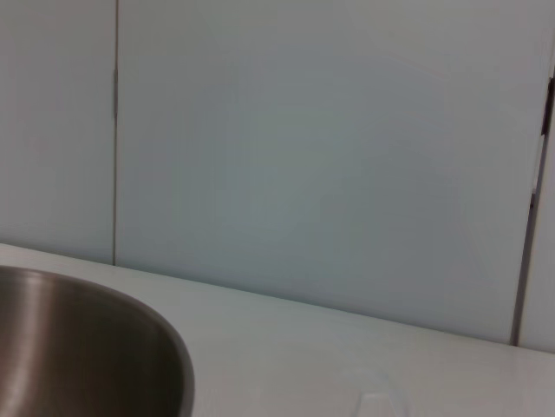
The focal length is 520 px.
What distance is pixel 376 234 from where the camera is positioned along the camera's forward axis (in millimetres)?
479

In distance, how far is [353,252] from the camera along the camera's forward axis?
491 millimetres

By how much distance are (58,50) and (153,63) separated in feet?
0.393

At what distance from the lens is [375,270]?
1.598 feet

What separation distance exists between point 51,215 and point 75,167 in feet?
0.237

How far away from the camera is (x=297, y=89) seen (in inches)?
18.77

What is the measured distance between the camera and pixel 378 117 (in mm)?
455

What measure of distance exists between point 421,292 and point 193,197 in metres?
0.243

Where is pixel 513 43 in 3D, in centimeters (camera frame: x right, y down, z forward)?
(17.6, -12.7, 40.5)

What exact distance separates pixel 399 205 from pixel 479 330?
130 millimetres

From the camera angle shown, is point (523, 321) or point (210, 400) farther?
point (523, 321)

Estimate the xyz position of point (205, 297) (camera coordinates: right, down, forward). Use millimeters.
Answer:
(-79, 88, 529)

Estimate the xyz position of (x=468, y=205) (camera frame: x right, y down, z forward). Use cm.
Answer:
(15.5, -0.4, 44.2)

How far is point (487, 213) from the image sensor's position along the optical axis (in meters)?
0.438

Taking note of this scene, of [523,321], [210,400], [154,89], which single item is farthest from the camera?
[154,89]

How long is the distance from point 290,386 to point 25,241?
413 millimetres

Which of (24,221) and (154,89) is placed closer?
(154,89)

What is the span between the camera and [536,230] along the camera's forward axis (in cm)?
42.7

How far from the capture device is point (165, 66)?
1.715ft

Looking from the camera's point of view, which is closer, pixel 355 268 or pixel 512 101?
pixel 512 101

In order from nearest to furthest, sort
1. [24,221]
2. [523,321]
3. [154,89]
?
[523,321]
[154,89]
[24,221]

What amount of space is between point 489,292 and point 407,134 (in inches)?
5.99

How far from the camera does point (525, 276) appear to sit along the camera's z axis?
1.438 feet
